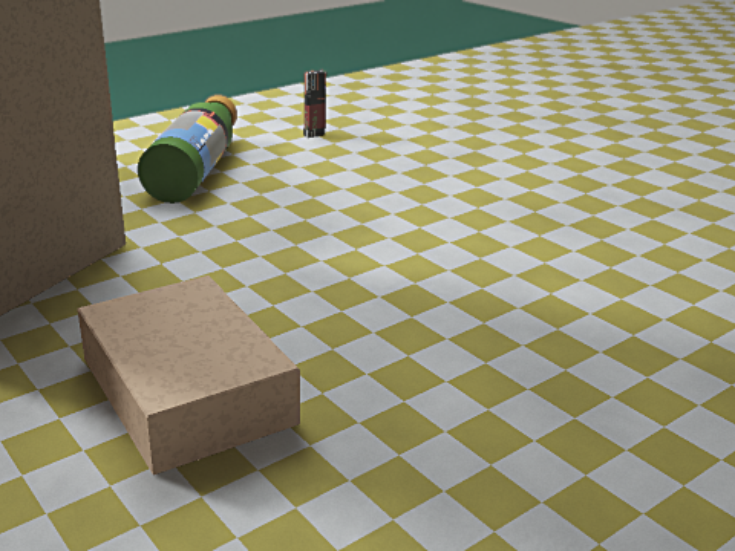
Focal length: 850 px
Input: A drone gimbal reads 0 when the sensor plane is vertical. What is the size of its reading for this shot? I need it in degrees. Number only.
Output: 28
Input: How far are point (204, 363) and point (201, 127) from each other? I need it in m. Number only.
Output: 0.29
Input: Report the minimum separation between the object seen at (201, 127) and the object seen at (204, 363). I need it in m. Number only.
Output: 0.16
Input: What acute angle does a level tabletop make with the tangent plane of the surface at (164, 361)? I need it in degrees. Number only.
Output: 0
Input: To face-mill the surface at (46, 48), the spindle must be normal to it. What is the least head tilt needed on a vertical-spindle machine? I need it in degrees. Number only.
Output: 90
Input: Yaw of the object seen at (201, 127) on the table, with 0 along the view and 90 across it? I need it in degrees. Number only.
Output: 5
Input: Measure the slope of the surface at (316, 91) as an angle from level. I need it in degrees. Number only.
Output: 90
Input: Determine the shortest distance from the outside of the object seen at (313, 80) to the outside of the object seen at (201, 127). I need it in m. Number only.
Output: 0.05
